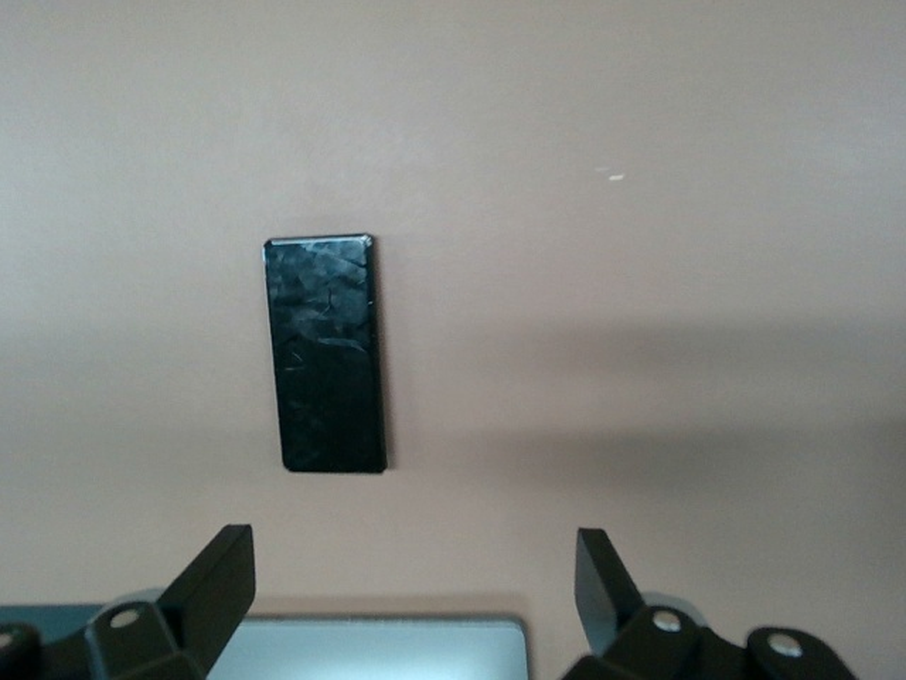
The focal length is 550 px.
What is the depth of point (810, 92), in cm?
30.6
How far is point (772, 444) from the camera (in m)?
0.343
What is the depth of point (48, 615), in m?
0.432
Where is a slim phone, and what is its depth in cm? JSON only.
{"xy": [322, 301], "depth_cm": 35.5}
